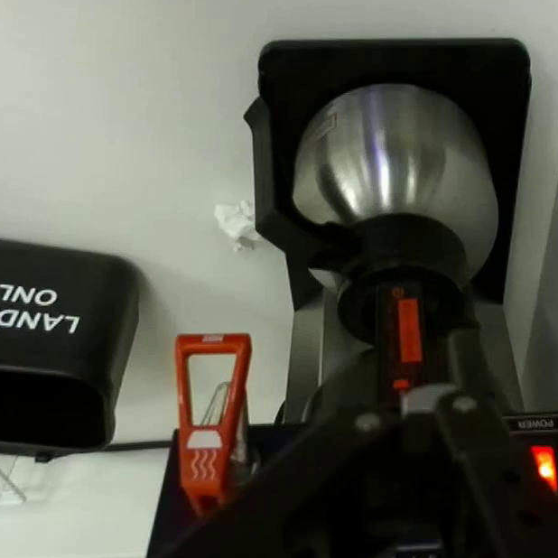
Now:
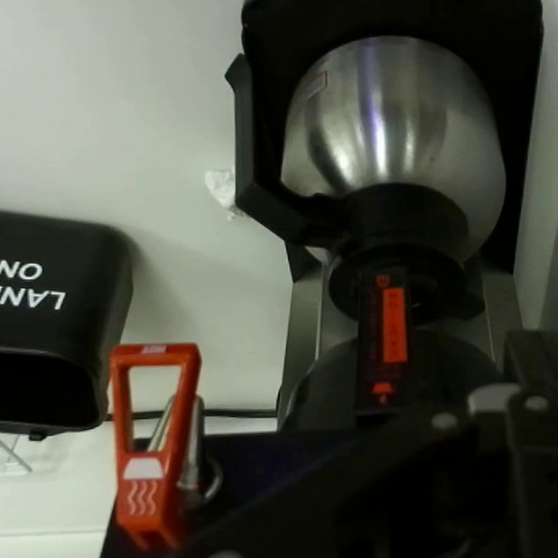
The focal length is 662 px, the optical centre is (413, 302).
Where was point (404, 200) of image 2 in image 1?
[407, 228]
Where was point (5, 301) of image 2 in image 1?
[22, 324]
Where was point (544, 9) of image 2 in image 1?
[531, 62]
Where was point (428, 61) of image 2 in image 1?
[427, 106]
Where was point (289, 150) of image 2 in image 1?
[300, 184]
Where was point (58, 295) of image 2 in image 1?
[72, 320]
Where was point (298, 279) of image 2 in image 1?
[299, 308]
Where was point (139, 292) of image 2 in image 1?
[144, 321]
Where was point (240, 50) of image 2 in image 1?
[257, 94]
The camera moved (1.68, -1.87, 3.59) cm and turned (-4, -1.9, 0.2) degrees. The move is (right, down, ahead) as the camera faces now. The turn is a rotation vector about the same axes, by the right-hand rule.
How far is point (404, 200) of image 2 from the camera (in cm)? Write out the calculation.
In image 1: (407, 228)
Lens distortion: small
Without the rotation = (407, 228) rotated by (4, 1.9, -0.2) degrees = (429, 181)
Shift in x = 429 − 404 = 25 px
Pixels from centre = 429 − 413 = 16 px
Depth = (focal length × move right − pixels from centre × move ahead) / shift = (662 × 1.68 − 16 × 3.59) / 25 = (1112.16 − 57.44) / 25 = 1054.72 / 25 = 42.2 cm
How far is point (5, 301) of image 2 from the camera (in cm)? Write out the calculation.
In image 1: (22, 324)
Lens distortion: small
Without the rotation = (22, 324) rotated by (4, 1.9, -0.2) degrees = (51, 279)
Shift in x = 51 − 5 = 46 px
Pixels from centre = 51 − 413 = -362 px
Depth = (focal length × move right − pixels from centre × move ahead) / shift = (662 × 1.68 − (-362) × 3.59) / 46 = (1112.16 − (-1299.58)) / 46 = 2411.74 / 46 = 52.4 cm
